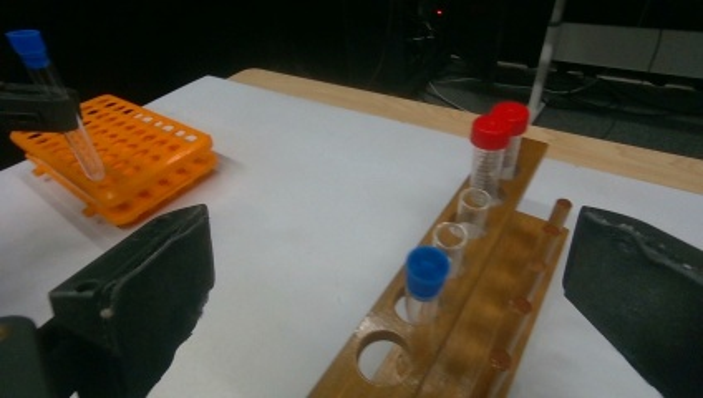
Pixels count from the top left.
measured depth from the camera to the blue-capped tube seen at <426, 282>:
128 mm
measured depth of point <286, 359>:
240 mm
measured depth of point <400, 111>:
523 mm
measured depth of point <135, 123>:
422 mm
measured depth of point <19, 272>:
319 mm
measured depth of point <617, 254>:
71 mm
